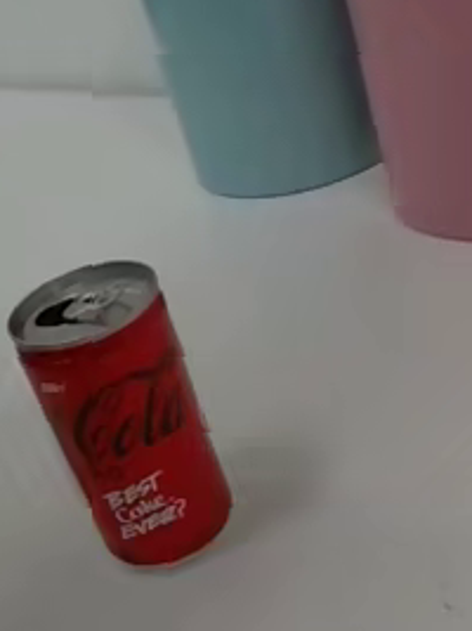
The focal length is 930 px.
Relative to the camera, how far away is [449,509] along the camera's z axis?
331 millimetres

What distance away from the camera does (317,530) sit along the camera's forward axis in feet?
1.11

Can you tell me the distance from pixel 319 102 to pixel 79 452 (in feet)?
1.09

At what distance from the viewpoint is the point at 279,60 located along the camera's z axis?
0.56 meters

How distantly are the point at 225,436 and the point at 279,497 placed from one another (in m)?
0.05

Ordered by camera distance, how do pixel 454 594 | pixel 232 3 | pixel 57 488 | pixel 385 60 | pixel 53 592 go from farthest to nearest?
1. pixel 232 3
2. pixel 385 60
3. pixel 57 488
4. pixel 53 592
5. pixel 454 594

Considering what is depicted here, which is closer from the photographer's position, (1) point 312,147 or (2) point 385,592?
(2) point 385,592

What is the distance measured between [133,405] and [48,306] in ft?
0.15

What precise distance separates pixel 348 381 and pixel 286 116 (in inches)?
8.75

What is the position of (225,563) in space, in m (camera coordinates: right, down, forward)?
(-0.004, 0.091, 0.336)

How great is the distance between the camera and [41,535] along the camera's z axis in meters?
0.38

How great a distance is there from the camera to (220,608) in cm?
31.8

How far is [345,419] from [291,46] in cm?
25.9

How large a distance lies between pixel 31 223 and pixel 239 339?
272mm

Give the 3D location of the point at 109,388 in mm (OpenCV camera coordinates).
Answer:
(-41, 24, 297)

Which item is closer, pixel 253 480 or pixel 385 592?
pixel 385 592

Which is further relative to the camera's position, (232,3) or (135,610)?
(232,3)

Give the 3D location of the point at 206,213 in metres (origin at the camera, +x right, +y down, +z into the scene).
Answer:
(-0.020, -0.066, 0.614)

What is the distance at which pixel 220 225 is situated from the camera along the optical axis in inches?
23.19

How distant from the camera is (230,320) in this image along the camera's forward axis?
19.15 inches

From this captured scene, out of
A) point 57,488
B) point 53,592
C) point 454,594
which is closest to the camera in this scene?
point 454,594

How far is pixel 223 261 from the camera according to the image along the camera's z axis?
0.55 meters

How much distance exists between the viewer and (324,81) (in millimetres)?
569
